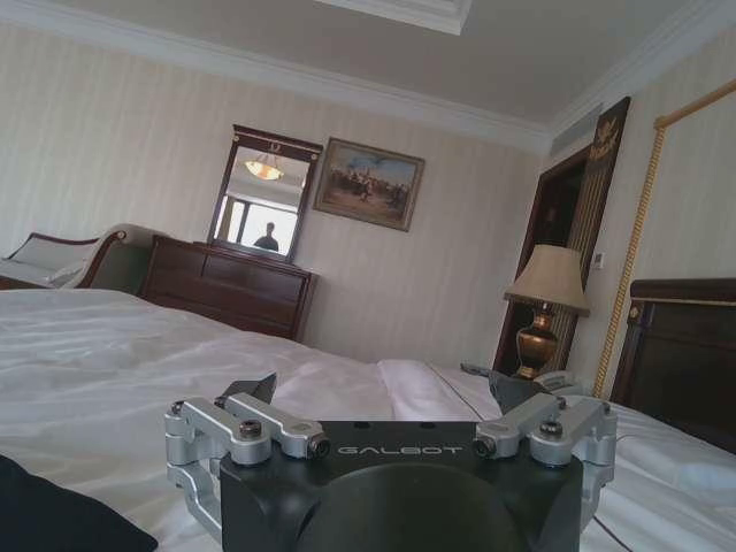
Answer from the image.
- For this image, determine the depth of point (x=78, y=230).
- Around 3.68 metres
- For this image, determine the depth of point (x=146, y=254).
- Around 3.30 metres
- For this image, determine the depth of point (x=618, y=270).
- Around 2.19 metres
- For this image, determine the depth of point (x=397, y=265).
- Around 3.69 metres
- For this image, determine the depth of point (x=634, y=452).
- Around 1.11 metres
